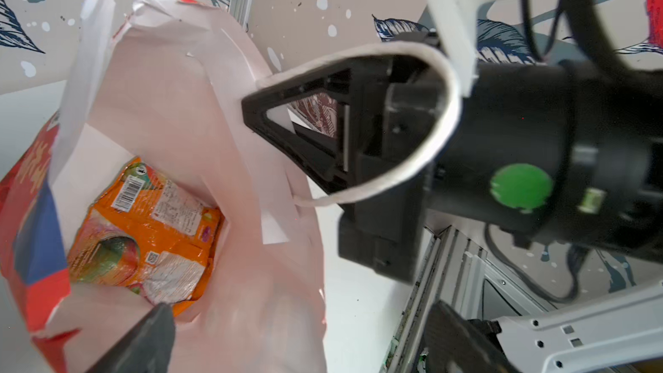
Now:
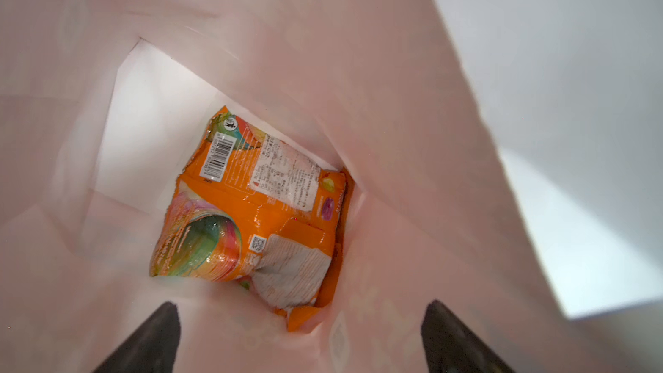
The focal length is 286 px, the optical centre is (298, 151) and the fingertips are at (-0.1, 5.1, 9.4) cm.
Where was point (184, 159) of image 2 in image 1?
[97, 192]
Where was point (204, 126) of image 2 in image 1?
[118, 169]
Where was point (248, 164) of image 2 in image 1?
[152, 200]
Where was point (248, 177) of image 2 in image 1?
[151, 210]
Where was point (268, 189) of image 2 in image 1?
[164, 219]
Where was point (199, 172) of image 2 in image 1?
[111, 204]
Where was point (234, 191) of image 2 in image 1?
[138, 219]
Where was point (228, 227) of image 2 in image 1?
[131, 245]
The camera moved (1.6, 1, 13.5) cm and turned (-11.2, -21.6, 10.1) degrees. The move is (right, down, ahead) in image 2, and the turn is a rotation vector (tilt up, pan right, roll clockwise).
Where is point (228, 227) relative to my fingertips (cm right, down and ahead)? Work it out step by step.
Same point in image 1: (131, 245)
Lens distortion: small
Corrected for the turn = (131, 245) rotated by (11.2, 21.6, -10.1) degrees = (269, 193)
Parallax in x = 269 − 228 = 41 px
Pixels from centre = 269 − 298 = -29 px
Depth = (focal length × move right − pixels from centre × move ahead) ÷ parallax = (286 × 1.6 − (-29) × 13.5) ÷ 41 = (457.6 − (-391.5)) ÷ 41 = 849.1 ÷ 41 = 20.7 cm
Right of the camera ≈ -5.1 cm
Down from the camera ≈ 5.2 cm
Offset = (right, down, depth) − fingertips = (-5.1, 5.2, 20.7) − (-0.1, 5.1, 9.4) = (-5.0, 0.1, 11.3) cm
Between the fingers? no
